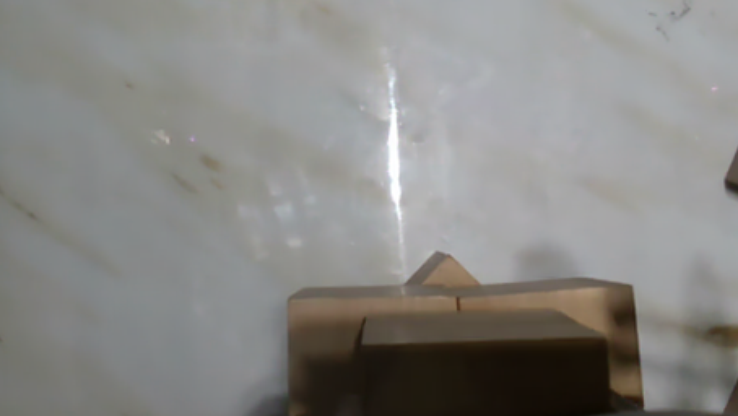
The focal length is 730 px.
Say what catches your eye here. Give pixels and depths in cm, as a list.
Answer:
- held block (465, 379): 18.8 cm

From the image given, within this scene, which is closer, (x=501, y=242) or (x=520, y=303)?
(x=520, y=303)

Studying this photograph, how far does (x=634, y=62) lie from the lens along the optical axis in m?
0.371

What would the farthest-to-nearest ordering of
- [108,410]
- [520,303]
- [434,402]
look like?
[108,410]
[520,303]
[434,402]

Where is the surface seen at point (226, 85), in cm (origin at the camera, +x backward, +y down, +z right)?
(-36.9, -6.1, -7.1)

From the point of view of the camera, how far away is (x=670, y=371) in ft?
1.192

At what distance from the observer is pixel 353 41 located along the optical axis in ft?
1.216

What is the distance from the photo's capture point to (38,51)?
36.9 centimetres

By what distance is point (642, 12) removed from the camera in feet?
1.220

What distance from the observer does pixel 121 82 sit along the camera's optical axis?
368mm

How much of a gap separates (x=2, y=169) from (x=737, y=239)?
0.365 metres

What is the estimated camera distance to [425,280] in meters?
0.309

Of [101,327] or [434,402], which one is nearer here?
[434,402]

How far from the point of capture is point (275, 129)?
1.208ft

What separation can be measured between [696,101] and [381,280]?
0.178 meters

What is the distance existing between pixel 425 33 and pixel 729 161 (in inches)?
6.36

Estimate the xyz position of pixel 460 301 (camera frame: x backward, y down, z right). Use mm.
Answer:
(-249, 32, 31)

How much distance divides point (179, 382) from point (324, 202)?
11.5 cm
